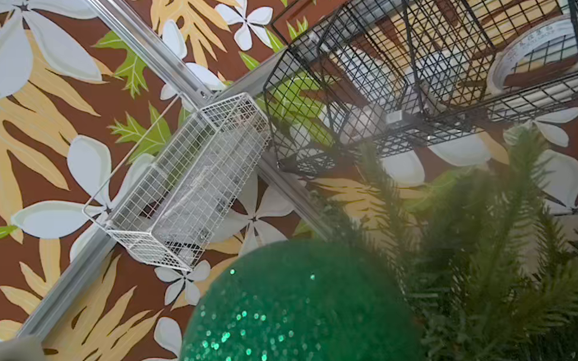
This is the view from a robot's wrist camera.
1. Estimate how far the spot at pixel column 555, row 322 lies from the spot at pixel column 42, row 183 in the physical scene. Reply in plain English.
Straight-line distance, the spot at pixel column 42, row 183 to the spot at pixel column 555, row 322: 64.5 centimetres.
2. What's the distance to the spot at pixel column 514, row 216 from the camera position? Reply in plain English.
The spot at pixel column 514, row 216 is at a depth of 17.5 centimetres.
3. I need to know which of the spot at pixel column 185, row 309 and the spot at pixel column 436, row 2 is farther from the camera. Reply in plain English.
Out of the spot at pixel column 185, row 309 and the spot at pixel column 436, row 2, the one further from the camera is the spot at pixel column 185, row 309.
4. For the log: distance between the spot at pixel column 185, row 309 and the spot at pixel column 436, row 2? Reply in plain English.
The segment joining the spot at pixel column 185, row 309 and the spot at pixel column 436, row 2 has a length of 58.9 centimetres.
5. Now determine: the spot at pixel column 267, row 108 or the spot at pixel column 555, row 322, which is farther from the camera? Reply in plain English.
Depth comparison of the spot at pixel column 267, row 108 and the spot at pixel column 555, row 322: the farther is the spot at pixel column 267, row 108.
